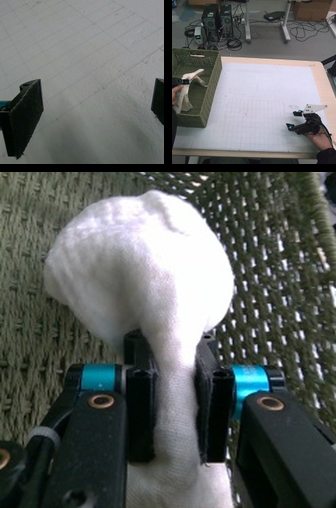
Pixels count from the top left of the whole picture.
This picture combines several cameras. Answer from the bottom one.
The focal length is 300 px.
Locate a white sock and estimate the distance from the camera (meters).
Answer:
(149,277), 0.095 meters

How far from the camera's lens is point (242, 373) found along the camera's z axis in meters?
0.084

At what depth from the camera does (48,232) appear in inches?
7.89

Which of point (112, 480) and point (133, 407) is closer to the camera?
point (112, 480)

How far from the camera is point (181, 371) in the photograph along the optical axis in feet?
0.293

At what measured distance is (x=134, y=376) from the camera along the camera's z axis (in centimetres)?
8.0

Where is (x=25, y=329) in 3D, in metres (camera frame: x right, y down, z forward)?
(-0.084, -0.006, 0.172)

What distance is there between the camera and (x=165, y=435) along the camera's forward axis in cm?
8.4

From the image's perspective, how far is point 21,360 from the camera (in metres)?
0.165

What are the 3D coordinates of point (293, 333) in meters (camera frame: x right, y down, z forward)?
(0.075, -0.004, 0.192)

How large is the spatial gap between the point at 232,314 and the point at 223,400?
0.158 m

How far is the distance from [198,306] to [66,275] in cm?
5.1

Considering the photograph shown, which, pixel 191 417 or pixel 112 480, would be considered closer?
pixel 112 480

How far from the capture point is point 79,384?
0.080m

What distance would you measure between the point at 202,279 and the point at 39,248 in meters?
0.138

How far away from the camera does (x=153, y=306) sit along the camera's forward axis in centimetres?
9.4

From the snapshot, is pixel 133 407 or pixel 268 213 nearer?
pixel 133 407

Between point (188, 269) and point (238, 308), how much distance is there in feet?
0.451
